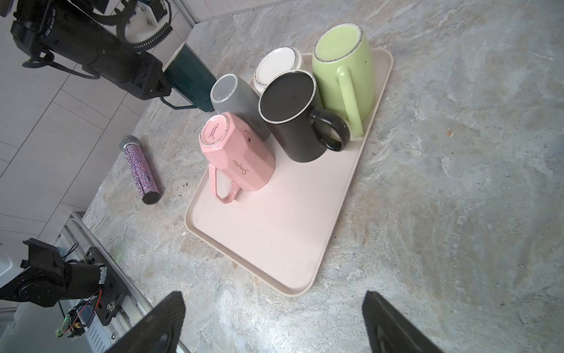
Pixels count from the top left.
> If the image were flipped left-to-right, on which side of the black mug at <290, 106> would the teal mug at <191, 78> be, right or left?
right
> If the arm swaps the places of the pink mug at <236, 152> and the green mug at <343, 61>, which way does the green mug at <343, 61> travel in the image, right or left?
left
> If someone who confuses left with right were asked to point at the object on the left here, which would they point at, the teal mug at <191, 78> or the green mug at <343, 61>?
the green mug
> If the true camera distance of the green mug at <343, 61> were mistakenly recorded as the distance of the teal mug at <191, 78>, would the recorded value for the teal mug at <191, 78> be too low or too high?
too low
